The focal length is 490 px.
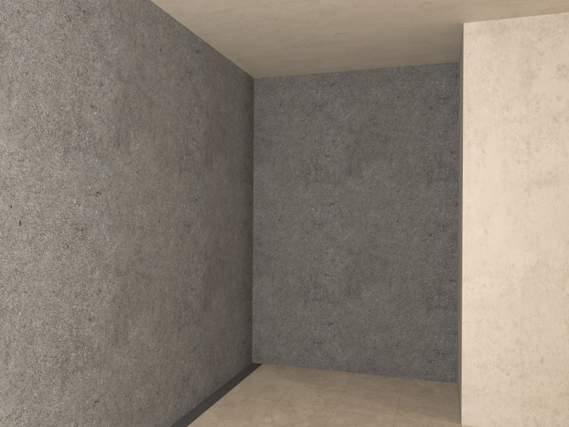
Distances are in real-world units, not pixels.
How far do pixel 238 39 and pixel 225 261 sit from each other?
5.31ft

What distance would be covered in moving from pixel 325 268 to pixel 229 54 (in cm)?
187

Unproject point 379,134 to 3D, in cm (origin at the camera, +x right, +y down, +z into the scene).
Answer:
(78, -64, 401)

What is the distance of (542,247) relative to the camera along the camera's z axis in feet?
9.62

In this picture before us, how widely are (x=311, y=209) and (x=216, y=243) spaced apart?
3.10 ft

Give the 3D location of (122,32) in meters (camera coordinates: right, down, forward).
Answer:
(-0.83, -0.93, 2.54)

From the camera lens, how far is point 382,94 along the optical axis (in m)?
4.01

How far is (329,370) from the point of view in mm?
4125

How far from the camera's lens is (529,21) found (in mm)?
2962

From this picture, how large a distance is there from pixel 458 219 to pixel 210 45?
224 cm

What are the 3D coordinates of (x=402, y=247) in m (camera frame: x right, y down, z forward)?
(0.94, 0.27, 3.95)

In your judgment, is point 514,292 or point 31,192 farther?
point 514,292

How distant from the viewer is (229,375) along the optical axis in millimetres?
3856

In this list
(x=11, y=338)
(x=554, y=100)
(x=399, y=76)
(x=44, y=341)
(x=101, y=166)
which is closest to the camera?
(x=11, y=338)

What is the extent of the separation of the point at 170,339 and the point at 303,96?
2.30 meters

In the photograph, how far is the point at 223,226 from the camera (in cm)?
374

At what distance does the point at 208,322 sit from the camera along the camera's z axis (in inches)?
138

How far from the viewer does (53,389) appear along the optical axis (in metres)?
2.10

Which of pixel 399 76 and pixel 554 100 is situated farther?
pixel 399 76

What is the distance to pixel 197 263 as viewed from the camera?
334 cm

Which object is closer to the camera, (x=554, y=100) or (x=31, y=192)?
(x=31, y=192)

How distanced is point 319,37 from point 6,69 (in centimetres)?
206

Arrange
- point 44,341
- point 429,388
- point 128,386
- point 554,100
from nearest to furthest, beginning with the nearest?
point 44,341, point 128,386, point 554,100, point 429,388
